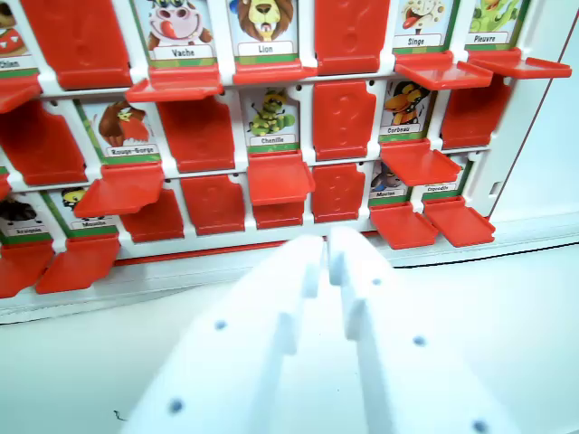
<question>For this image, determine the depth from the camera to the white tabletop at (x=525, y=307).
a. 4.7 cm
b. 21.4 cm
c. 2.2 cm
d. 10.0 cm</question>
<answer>b</answer>
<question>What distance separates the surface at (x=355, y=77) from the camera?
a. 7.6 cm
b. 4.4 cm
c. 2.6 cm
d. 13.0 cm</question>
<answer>d</answer>
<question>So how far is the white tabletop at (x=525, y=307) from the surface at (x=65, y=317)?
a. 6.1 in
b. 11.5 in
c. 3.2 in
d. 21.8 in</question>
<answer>b</answer>
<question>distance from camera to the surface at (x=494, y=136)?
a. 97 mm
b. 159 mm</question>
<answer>b</answer>
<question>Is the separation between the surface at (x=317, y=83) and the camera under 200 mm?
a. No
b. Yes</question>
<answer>b</answer>
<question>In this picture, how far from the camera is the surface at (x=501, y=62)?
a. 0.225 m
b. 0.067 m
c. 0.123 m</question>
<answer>c</answer>
